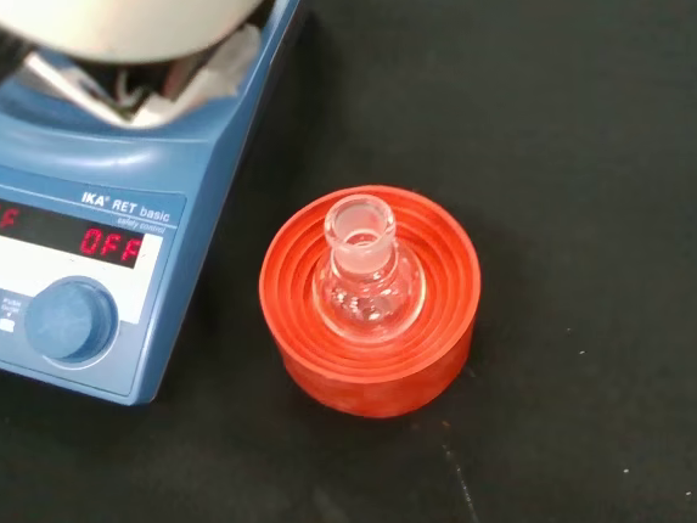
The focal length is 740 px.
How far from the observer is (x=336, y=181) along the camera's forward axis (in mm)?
399

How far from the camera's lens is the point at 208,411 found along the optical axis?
34.3 centimetres

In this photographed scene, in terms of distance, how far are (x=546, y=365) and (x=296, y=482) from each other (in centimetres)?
12.5

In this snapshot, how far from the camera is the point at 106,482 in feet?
1.086

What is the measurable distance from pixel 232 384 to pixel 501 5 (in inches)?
10.95

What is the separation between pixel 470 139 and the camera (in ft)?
1.331

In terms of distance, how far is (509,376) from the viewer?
0.341 metres

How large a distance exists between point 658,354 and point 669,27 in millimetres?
207

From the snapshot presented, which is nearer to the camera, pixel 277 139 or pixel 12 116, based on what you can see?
pixel 12 116

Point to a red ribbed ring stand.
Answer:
[370,356]

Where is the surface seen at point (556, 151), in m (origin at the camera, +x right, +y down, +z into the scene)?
(0.112, -0.059, 0.398)

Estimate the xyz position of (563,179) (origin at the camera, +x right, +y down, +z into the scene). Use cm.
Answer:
(11.3, -4.3, 38.9)

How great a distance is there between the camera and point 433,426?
332mm

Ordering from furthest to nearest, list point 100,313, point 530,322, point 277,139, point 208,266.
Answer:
point 277,139 → point 208,266 → point 530,322 → point 100,313

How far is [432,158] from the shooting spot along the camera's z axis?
0.401 m

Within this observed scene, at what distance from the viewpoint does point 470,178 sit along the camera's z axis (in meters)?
0.394

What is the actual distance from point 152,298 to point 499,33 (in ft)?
0.847

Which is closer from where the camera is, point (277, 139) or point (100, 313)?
point (100, 313)

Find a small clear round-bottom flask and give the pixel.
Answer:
(365, 279)

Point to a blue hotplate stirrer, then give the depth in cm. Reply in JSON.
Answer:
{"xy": [84, 260], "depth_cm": 33.3}
